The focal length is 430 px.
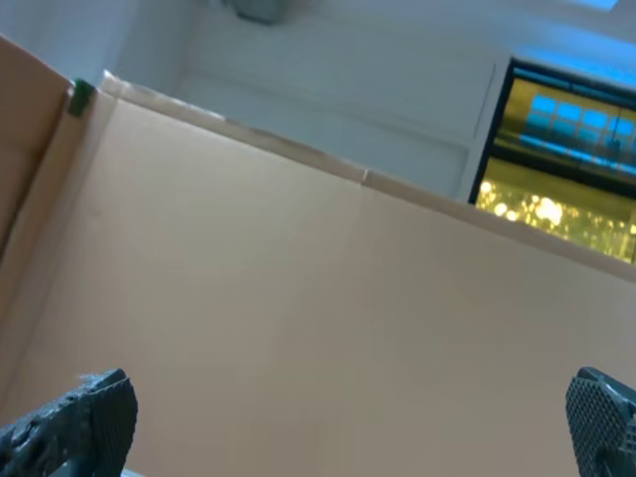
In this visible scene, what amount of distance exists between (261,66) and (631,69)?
7.512ft

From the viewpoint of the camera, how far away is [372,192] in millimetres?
776

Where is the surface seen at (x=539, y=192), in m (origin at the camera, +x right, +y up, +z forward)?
(1.387, 0.285, 2.566)

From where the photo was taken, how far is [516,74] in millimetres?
2630

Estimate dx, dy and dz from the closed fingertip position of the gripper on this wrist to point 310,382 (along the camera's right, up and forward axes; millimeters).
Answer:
(-19, -216, 656)

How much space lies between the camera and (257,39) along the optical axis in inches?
112.58

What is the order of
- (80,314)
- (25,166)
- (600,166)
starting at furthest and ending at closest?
(600,166) → (80,314) → (25,166)

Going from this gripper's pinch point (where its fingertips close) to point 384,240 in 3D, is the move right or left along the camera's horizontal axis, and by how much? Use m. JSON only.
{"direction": "right", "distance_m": 0.114}

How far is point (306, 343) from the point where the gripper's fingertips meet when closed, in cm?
68.0

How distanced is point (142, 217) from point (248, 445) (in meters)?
0.44

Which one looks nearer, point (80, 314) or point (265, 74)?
point (80, 314)

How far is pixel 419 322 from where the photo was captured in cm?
74.7

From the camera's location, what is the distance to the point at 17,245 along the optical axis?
741 millimetres

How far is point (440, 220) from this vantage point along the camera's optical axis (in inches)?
30.03

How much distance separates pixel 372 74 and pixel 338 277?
229.4cm

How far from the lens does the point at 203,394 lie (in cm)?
76.1

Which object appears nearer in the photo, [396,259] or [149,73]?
[396,259]

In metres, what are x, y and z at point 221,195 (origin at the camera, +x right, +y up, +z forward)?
(-0.170, 0.077, 0.793)

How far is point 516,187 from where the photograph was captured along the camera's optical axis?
8.481 ft

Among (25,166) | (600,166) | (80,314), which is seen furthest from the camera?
(600,166)

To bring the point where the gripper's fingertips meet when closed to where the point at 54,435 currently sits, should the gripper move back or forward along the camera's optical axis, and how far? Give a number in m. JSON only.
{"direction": "back", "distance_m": 0.020}

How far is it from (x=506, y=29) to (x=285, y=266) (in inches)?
99.49

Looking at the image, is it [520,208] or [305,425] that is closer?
[305,425]

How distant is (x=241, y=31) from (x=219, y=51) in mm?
198

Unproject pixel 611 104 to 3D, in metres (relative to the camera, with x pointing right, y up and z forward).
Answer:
(1.854, 0.851, 2.543)

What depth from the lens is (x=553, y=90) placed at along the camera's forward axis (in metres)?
2.59

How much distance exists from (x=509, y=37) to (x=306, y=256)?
2533 millimetres
